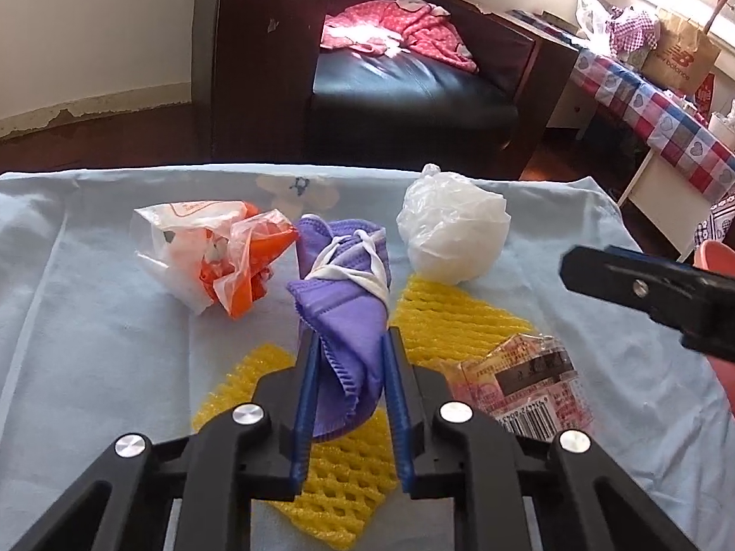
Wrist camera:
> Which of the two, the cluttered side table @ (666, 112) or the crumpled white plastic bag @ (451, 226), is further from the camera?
The cluttered side table
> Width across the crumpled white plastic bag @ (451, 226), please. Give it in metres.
~0.061 m
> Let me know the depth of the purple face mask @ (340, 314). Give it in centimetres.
~12.7 cm
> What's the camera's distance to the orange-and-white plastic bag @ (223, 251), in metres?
~0.159 m
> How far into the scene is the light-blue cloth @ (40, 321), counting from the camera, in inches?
~5.8 in
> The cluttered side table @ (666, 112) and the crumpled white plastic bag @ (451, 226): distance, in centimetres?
~144.9 cm
